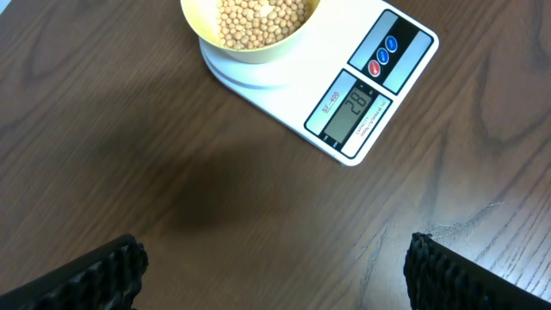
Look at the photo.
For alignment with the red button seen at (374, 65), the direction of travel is right.
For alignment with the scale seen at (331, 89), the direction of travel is right.
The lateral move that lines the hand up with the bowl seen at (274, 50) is 0.2 cm left.
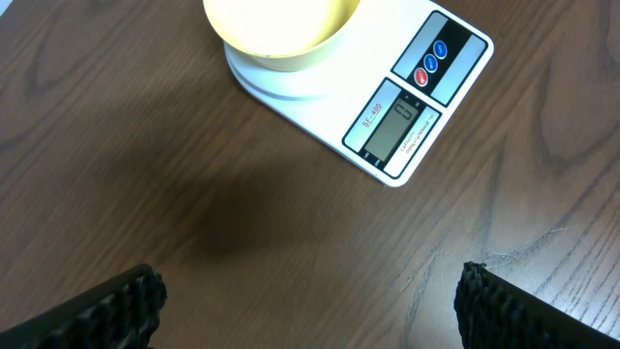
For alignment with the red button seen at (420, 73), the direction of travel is right.
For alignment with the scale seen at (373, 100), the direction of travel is right.
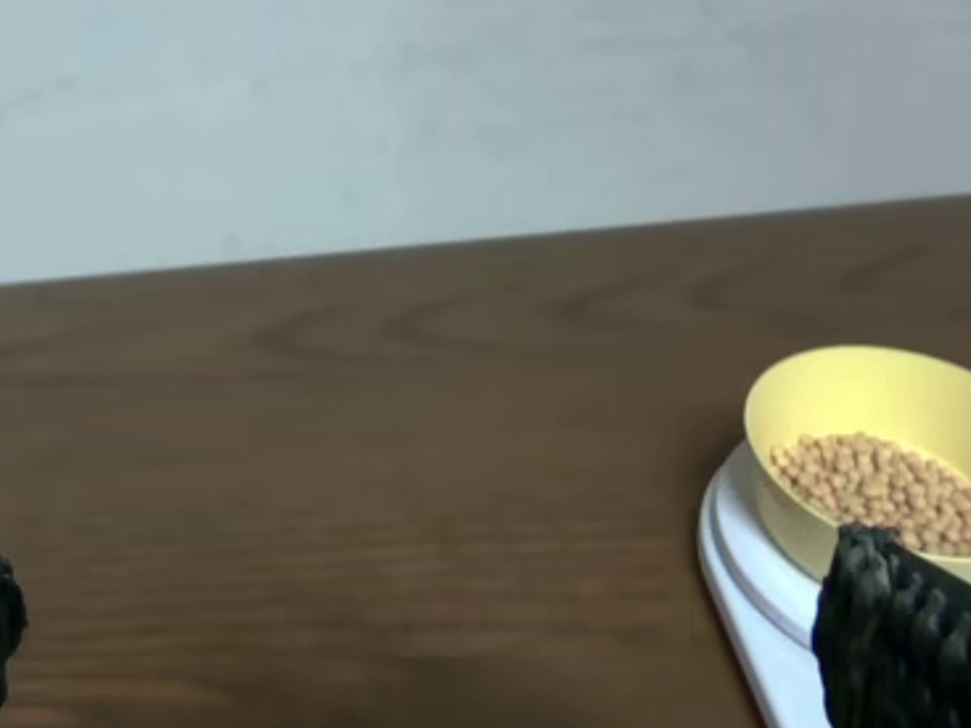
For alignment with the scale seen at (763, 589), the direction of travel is right.
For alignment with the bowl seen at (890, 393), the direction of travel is right.
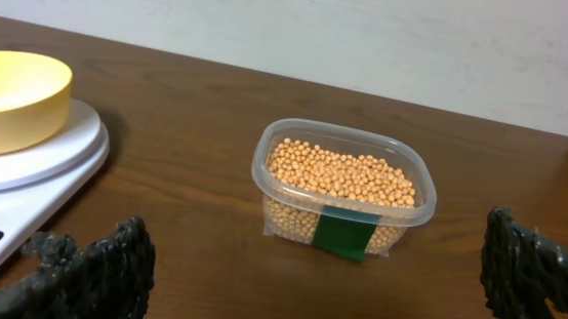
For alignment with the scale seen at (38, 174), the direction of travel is left.
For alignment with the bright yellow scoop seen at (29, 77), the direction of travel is left.
